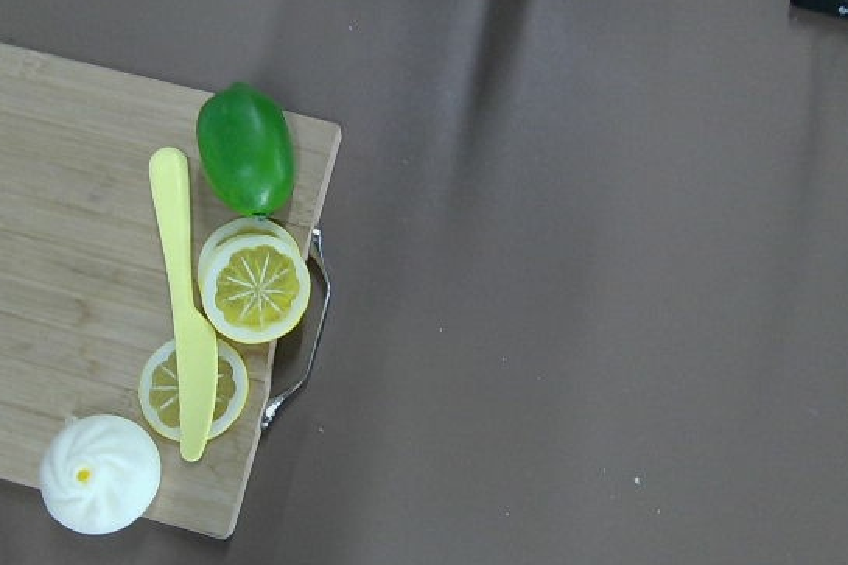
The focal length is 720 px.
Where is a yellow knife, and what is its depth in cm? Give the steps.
Pixel: (167, 165)
Opposite edges: (170, 149), (204, 450)
Span in pixels = sqrt((204 - 170)**2 + (450 - 149)**2) = 303 px
Real span ~ 17.1 cm
Depth = focal length * real span / span in pixels = 720 * 17.1 / 303 = 40.6 cm
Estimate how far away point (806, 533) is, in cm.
39.7
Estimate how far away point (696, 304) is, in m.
0.42
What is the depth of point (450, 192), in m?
0.43
